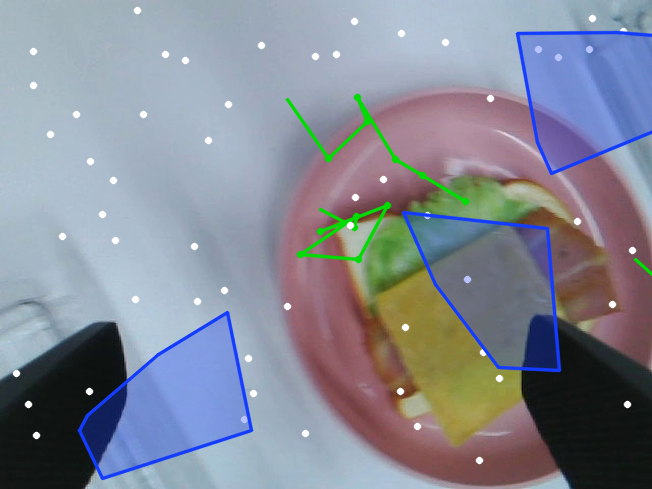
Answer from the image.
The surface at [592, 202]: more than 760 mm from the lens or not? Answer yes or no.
no
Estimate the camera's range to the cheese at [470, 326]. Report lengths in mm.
approximately 290 mm
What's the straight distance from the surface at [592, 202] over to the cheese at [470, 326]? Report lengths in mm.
approximately 104 mm
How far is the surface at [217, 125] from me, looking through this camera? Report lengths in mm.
approximately 315 mm
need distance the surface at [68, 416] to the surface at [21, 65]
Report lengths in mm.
approximately 261 mm
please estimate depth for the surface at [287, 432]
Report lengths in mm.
approximately 314 mm
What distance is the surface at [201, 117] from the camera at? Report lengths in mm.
approximately 314 mm
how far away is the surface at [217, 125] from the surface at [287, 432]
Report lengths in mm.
approximately 160 mm
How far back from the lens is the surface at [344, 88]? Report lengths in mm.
approximately 323 mm
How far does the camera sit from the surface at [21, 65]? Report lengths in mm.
approximately 305 mm
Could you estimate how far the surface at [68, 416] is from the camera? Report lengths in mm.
approximately 97 mm
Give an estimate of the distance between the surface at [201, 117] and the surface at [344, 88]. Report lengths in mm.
approximately 76 mm
